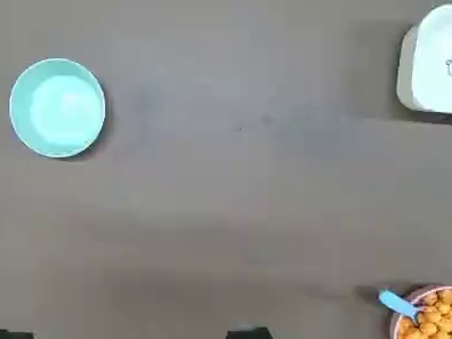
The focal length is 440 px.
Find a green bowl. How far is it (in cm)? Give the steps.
Location: (57, 97)
Opposite edges: (57, 58), (57, 156)
Size in the image = 156 − 58 = 98 px
Physical size ≈ 12.1 cm
Distance from the camera = focal length × physical size / size in the image = 440 × 12.1 / 98 = 54.3 cm
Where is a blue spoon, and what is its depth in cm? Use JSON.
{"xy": [389, 299], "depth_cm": 51.8}
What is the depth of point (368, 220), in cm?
58.7
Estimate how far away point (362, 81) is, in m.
0.566
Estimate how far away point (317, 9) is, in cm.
55.8
